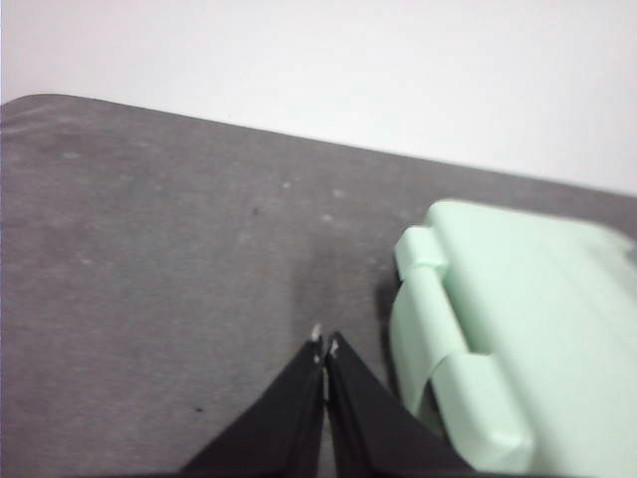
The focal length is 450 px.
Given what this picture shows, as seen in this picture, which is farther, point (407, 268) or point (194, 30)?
point (194, 30)

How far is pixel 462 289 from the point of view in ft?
0.869

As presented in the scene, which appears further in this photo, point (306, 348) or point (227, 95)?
point (227, 95)

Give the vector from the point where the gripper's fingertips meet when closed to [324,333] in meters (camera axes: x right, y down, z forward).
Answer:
(-0.002, 0.038, 0.202)

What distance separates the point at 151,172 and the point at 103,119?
180 millimetres

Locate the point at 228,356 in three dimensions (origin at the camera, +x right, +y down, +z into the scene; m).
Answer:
(-0.062, 0.074, 0.288)

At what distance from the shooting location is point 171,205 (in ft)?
1.453

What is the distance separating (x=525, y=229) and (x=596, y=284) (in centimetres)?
6.9

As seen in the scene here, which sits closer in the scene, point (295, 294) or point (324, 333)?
point (324, 333)

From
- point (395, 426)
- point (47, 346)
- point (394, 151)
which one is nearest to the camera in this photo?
point (395, 426)

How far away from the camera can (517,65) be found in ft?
2.154

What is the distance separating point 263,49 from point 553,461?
1.998ft

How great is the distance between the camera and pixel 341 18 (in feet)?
2.024

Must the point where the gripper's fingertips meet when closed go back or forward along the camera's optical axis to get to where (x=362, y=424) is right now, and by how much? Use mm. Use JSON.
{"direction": "back", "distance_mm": 45}

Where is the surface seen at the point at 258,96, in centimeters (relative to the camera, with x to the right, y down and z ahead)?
(-10.0, -21.3, 67.1)

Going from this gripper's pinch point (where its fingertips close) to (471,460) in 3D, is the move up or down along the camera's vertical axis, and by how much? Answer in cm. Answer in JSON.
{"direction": "down", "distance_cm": 6.1}

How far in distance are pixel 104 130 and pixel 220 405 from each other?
1.497ft

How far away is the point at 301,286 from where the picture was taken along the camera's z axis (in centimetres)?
36.9

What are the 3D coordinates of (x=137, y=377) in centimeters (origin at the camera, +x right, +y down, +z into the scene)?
(-10.8, 7.9, 26.1)

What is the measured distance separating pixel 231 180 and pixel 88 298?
244 mm

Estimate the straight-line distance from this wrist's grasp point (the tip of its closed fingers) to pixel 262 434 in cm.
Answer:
4.9

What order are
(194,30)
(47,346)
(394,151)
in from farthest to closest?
(394,151), (194,30), (47,346)

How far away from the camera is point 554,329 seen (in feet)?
0.761

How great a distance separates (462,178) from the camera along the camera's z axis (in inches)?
27.32

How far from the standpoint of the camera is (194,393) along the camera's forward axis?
0.259m

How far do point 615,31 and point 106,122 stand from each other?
0.713 meters

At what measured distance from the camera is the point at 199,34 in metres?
0.624
